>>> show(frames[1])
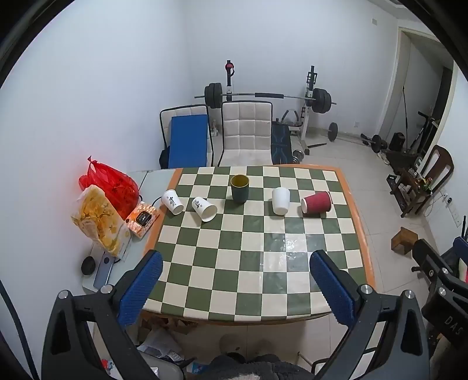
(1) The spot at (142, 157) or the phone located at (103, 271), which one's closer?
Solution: The phone located at (103, 271).
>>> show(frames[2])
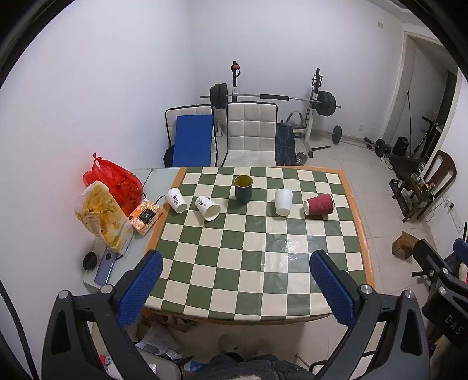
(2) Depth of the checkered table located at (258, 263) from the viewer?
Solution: 583 millimeters.
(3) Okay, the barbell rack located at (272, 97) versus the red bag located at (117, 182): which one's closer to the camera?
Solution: The red bag.
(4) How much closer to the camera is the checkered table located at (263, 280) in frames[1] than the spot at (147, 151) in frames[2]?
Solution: 571 millimeters.
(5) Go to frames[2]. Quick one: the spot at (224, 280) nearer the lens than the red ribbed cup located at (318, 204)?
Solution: Yep.
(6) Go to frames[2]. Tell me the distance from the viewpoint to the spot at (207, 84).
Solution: 2025 millimeters.
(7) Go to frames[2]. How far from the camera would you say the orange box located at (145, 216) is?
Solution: 657 millimeters.
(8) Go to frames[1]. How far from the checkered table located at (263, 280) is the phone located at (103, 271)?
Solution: 631 millimeters.
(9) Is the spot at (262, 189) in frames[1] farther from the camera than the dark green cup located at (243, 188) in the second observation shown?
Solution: Yep.
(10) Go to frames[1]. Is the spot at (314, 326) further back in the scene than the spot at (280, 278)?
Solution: Yep.
